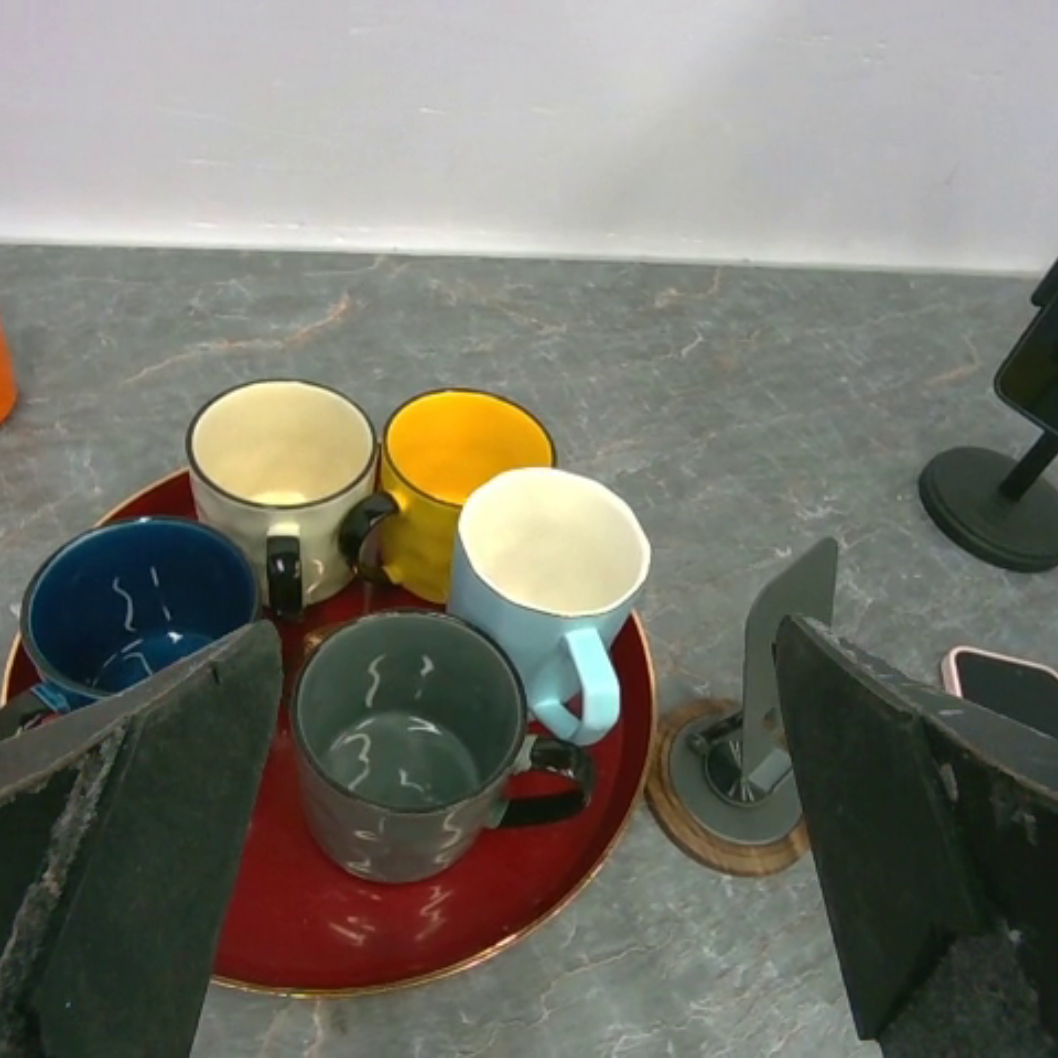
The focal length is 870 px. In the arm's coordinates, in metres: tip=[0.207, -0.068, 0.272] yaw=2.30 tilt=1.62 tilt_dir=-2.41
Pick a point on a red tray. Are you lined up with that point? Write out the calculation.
Red tray: pixel (373, 937)
Going straight down, the gripper lands at: (409, 1024)
Error right in the image ≈ -0.017 m
Error up in the image ≈ 0.030 m
Image right, in the arm's axes = (cos(yaw), sin(yaw)) = (cos(2.30), sin(2.30)) = (-0.666, 0.746)
Image up, in the arm's axes = (-sin(yaw), cos(yaw)) = (-0.746, -0.666)
Move = error right · image right + error up · image up = -0.017 · (-0.666, 0.746) + 0.030 · (-0.746, -0.666) = (-0.011, -0.033) m
New position = tip + move = (0.207, -0.068) + (-0.011, -0.033) = (0.196, -0.101) m
Distance to move = √((-0.011)² + (-0.033)²) = 0.035 m
Lined up (within 0.02 m)? 0.035 ≥ 0.02, so no
